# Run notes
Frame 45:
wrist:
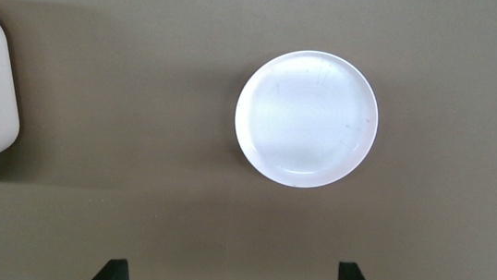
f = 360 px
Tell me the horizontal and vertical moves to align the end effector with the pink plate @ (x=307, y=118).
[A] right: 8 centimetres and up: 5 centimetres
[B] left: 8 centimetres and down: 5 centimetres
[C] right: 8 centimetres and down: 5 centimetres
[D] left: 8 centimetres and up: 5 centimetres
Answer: [A]
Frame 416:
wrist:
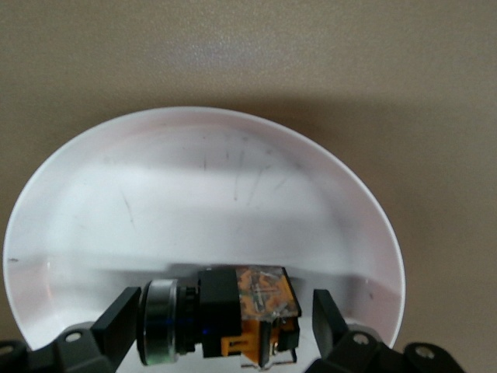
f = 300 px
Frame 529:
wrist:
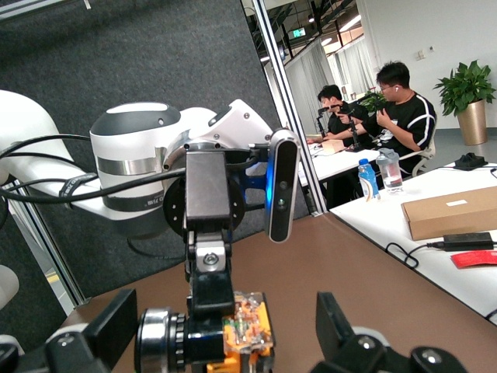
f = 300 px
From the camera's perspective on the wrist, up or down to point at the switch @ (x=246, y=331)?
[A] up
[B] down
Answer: [B]
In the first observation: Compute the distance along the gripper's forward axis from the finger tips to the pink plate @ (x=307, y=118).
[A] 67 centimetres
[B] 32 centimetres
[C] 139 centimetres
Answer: [B]
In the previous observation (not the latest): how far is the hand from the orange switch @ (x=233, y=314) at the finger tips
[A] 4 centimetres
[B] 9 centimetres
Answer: [A]
